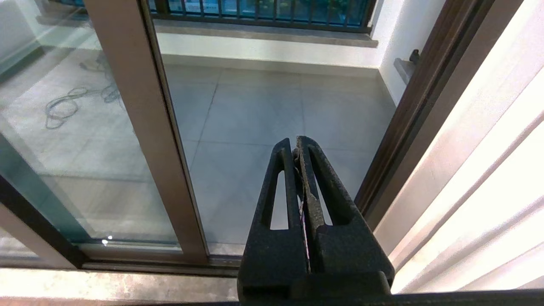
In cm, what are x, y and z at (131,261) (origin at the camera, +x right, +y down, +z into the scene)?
(-58.3, 43.7, 110.4)

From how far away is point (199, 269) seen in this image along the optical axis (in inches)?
43.04

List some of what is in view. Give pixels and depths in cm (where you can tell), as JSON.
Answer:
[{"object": "track", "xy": [148, 265], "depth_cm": 109.7}, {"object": "stile", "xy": [140, 106]}]

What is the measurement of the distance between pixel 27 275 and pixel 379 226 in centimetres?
133.3

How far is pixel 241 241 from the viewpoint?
1.126 meters

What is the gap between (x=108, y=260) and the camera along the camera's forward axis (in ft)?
3.638

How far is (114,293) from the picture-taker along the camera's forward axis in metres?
1.039

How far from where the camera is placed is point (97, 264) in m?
1.104

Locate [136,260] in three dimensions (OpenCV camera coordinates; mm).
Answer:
(-559, 433, 1102)

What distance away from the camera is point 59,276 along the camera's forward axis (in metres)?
1.075

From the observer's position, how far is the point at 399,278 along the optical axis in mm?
663

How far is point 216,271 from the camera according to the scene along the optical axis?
1087 mm
